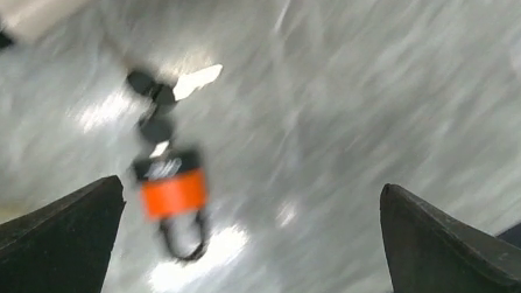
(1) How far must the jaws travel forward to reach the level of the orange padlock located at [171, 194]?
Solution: about 3.4 inches
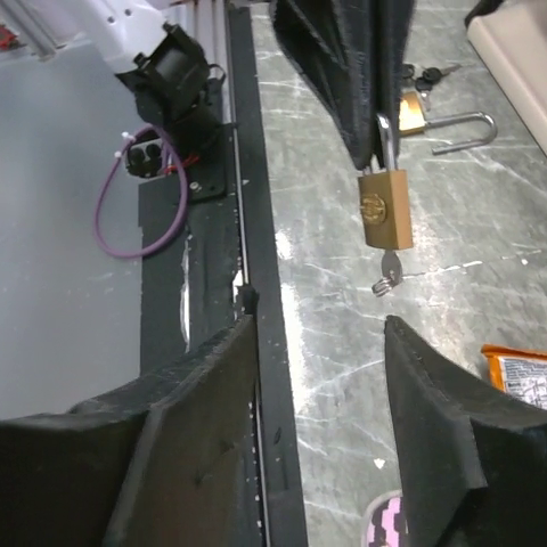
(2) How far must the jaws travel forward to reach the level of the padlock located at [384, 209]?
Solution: about 2.0 inches
